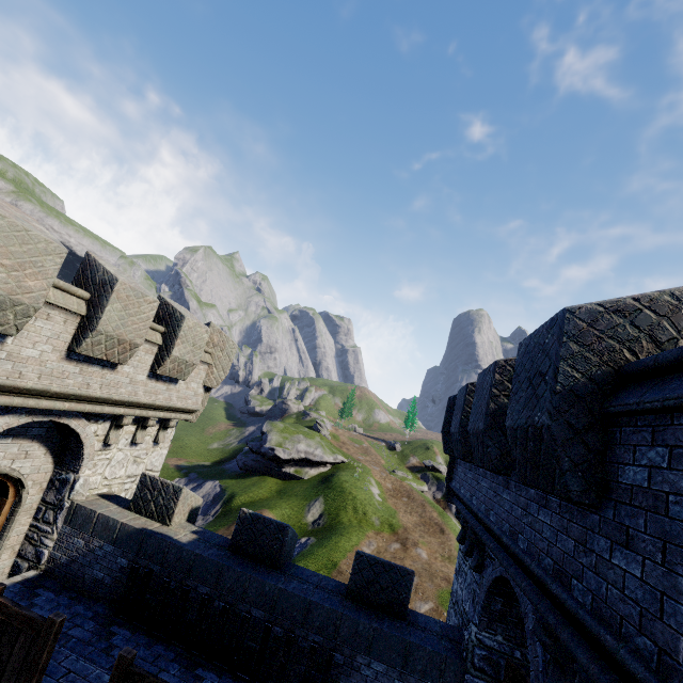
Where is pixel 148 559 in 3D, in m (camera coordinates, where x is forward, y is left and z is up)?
(7.91, 4.46, -5.06)

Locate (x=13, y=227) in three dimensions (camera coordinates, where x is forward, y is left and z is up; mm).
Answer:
(5516, 5300, 1836)

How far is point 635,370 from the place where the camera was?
9.53 feet

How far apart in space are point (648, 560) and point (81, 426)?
1055cm

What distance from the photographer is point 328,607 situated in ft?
23.2

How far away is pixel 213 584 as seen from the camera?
7.54 meters

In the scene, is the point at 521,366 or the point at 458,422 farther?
the point at 458,422

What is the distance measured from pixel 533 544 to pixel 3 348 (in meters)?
8.96

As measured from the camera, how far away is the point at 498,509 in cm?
552

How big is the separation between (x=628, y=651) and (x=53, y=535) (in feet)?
36.9

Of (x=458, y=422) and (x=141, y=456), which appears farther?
(x=141, y=456)

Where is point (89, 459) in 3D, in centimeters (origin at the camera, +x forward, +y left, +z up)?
(890, 658, -307)

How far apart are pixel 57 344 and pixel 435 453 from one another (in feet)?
232

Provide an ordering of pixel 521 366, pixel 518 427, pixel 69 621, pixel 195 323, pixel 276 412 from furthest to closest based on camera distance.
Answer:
pixel 276 412 → pixel 195 323 → pixel 69 621 → pixel 521 366 → pixel 518 427

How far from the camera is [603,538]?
2.80m

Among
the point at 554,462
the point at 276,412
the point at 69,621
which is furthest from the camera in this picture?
the point at 276,412

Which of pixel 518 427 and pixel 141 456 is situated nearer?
pixel 518 427

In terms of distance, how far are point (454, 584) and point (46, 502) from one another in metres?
10.9

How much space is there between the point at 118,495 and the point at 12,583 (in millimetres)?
2537

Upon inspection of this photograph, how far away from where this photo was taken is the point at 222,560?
773cm

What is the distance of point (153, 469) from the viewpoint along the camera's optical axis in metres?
11.5

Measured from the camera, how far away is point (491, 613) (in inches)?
257

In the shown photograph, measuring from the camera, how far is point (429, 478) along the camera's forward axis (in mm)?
59281
